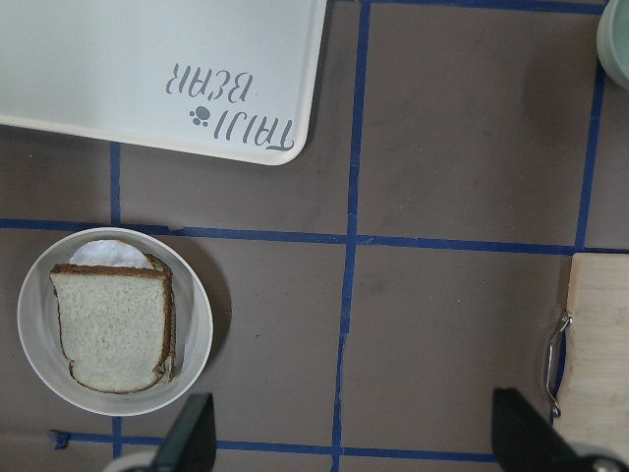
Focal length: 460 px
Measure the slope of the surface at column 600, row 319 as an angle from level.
1°

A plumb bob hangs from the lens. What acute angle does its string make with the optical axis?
8°

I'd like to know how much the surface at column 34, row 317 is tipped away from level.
50°

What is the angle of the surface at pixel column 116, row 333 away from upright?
79°

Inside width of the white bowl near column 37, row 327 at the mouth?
190 millimeters

